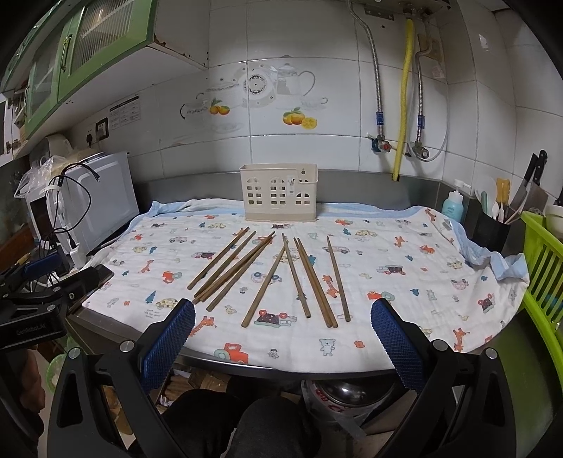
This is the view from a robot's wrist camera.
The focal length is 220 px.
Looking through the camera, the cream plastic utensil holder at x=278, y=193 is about 21 inches away.
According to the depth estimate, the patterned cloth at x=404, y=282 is 13 inches from the camera.
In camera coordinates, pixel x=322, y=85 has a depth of 20 inches.
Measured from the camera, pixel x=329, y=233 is 20 inches away.
